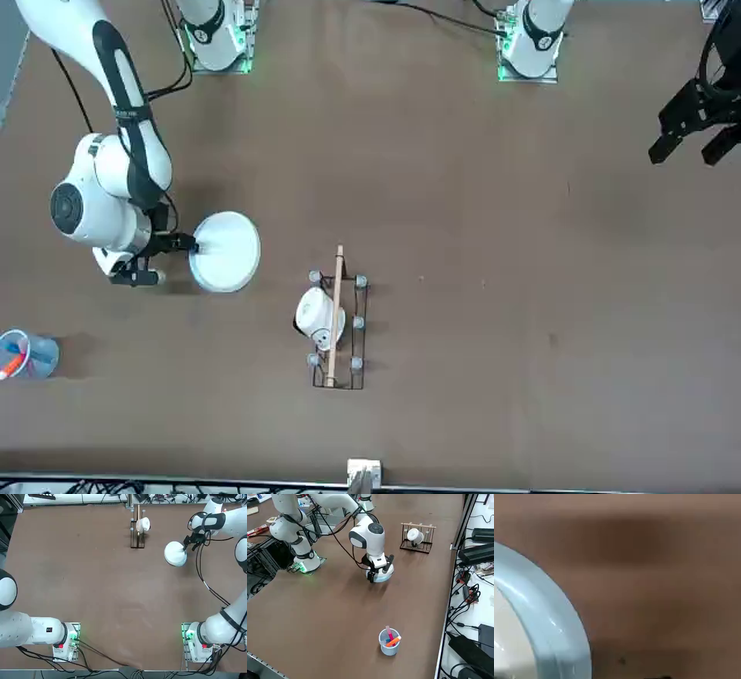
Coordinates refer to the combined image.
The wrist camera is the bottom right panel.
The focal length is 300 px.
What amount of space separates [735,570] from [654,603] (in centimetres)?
5.1

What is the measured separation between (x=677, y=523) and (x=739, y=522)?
0.112 ft

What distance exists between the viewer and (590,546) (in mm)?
178

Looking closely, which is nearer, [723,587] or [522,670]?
[522,670]

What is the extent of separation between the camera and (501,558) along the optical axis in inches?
6.46

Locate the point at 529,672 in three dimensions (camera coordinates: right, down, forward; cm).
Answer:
(-4.5, 4.4, 15.0)

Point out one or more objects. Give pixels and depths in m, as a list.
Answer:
- blue IKEA plate [550,632]: 0.166 m

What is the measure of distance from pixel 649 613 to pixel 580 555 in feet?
0.184

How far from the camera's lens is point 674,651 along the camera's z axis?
0.196 metres

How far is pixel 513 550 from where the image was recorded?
0.586 ft

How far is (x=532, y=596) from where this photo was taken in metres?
0.162

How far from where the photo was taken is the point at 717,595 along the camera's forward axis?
0.185 metres

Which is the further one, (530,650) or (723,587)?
(723,587)

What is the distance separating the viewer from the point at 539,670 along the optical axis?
15.8 centimetres

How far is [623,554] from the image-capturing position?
0.179m

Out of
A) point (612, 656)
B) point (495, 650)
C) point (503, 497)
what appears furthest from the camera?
point (612, 656)

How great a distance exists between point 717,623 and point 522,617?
0.385 ft

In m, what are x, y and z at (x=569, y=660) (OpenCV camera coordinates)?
(-0.028, 0.044, 0.176)
